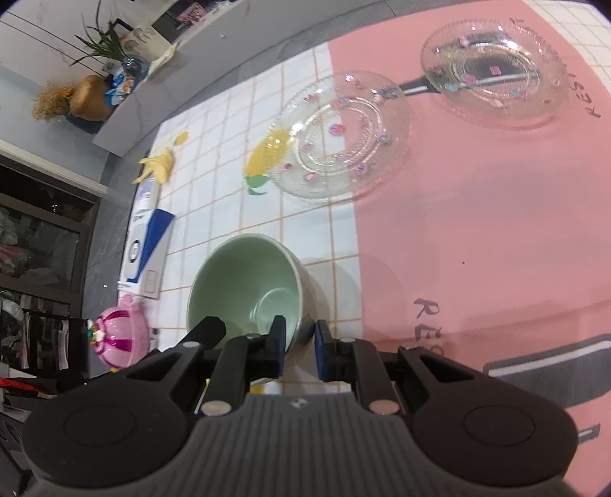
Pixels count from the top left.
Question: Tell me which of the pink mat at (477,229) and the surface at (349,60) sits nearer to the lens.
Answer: the pink mat at (477,229)

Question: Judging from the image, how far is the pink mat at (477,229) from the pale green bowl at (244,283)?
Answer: 6.7in

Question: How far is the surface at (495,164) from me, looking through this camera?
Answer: 6.8in

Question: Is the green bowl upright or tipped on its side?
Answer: The green bowl is tipped on its side.

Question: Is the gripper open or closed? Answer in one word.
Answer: Open

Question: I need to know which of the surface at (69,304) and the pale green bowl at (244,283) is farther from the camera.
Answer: the surface at (69,304)

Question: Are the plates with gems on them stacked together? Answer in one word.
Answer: No

